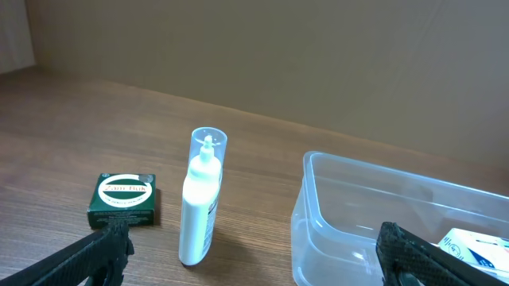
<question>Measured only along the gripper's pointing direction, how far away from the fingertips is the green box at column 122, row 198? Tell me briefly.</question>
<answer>15.3 centimeters forward.</answer>
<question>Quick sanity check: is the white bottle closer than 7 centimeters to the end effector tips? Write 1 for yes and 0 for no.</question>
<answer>0</answer>
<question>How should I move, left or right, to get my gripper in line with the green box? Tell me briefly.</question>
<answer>My answer: left.</answer>
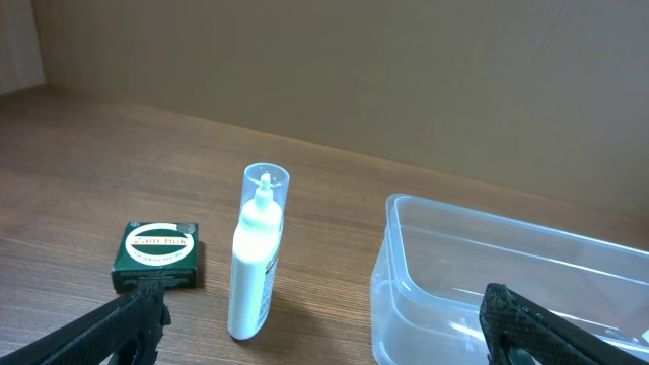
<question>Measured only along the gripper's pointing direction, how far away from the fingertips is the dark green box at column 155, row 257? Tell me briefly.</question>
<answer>15.1 centimeters forward.</answer>
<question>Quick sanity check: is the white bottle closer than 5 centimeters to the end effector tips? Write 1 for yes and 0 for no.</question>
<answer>0</answer>
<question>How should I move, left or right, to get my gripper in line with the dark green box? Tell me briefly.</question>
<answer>My answer: left.</answer>
